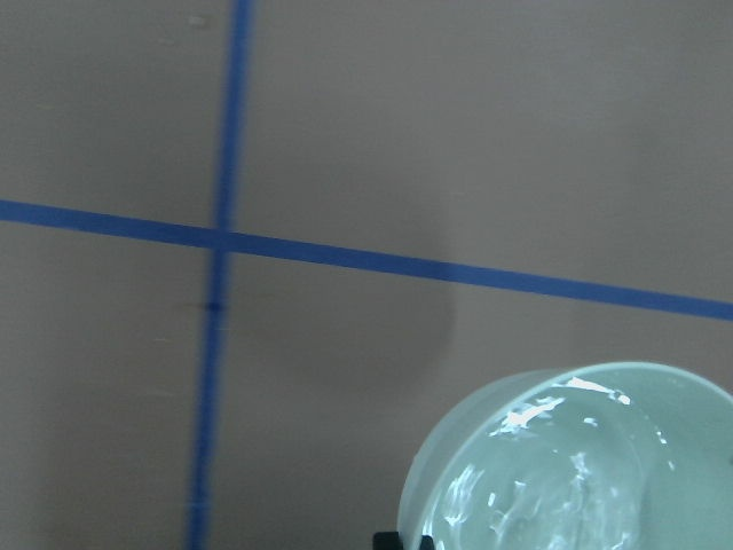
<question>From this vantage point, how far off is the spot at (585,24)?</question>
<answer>Around 0.284 m.</answer>
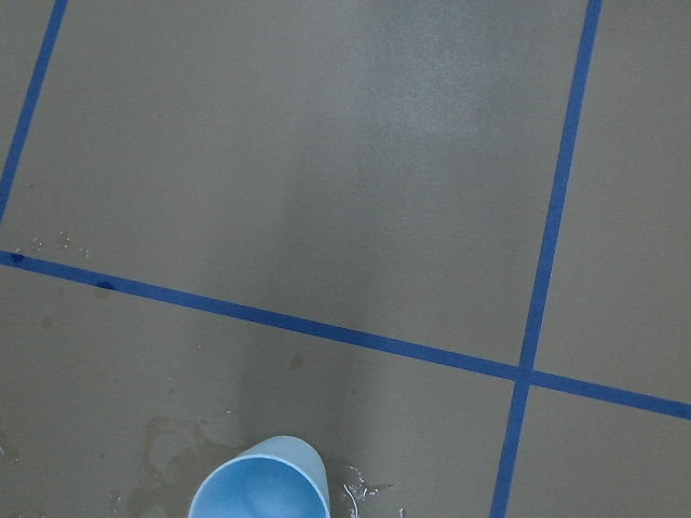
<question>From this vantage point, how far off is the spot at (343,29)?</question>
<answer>Around 0.372 m.</answer>
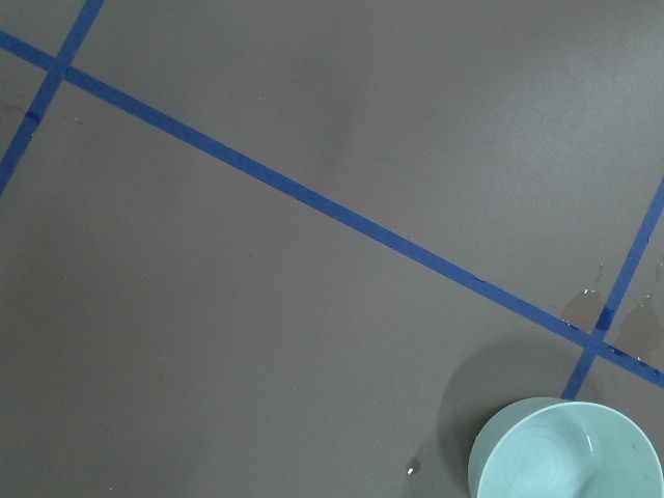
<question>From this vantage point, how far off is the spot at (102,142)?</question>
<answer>Around 0.311 m.</answer>
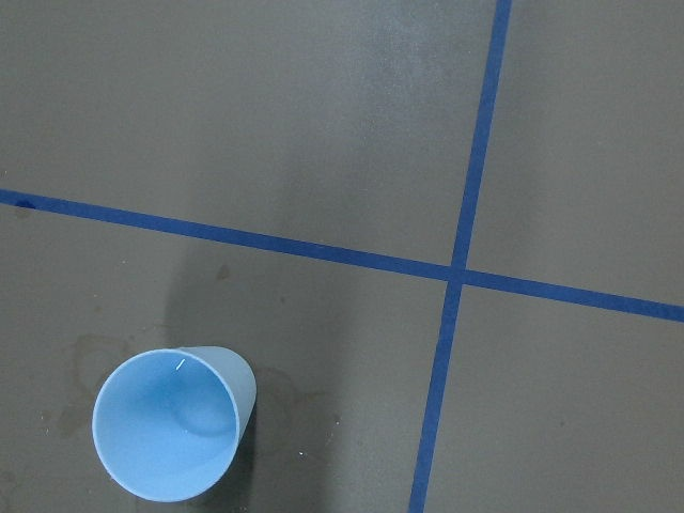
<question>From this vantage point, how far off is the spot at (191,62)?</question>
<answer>Around 0.343 m.</answer>
